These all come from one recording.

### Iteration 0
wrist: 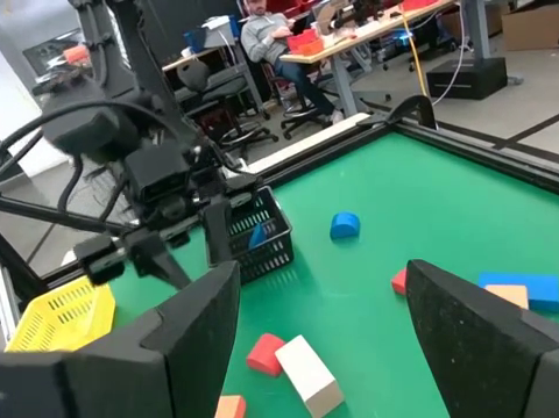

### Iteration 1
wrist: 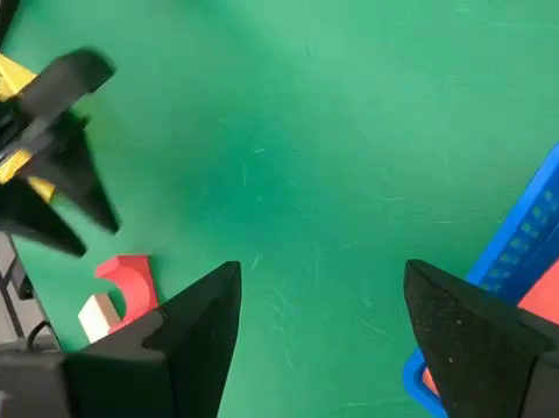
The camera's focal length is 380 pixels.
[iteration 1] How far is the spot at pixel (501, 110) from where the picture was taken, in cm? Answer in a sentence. The camera is separated from the spot at pixel (501, 110) by 17.9 cm.
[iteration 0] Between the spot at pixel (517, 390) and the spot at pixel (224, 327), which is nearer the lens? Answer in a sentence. Depth-wise, of the spot at pixel (224, 327) and the spot at pixel (517, 390), the nearer is the spot at pixel (517, 390).
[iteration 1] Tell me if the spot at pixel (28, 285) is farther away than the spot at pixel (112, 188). yes
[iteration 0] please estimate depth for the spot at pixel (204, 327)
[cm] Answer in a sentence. The picture puts the spot at pixel (204, 327) at a depth of 7.3 cm.
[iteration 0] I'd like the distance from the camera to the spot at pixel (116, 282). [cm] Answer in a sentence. The distance from the camera to the spot at pixel (116, 282) is 60.6 cm.
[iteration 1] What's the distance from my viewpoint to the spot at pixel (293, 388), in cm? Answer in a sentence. The spot at pixel (293, 388) is at a depth of 23.1 cm.
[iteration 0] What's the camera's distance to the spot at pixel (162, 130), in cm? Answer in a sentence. The camera sees the spot at pixel (162, 130) at a depth of 34.4 cm.
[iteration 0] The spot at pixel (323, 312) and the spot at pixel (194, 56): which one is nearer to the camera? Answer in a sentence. Of the spot at pixel (323, 312) and the spot at pixel (194, 56), nearest the camera position is the spot at pixel (323, 312).
